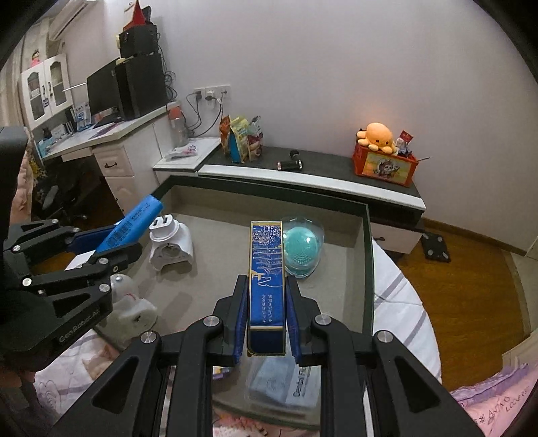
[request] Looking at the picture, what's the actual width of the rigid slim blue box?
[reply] 2 centimetres
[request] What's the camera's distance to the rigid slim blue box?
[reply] 11 centimetres
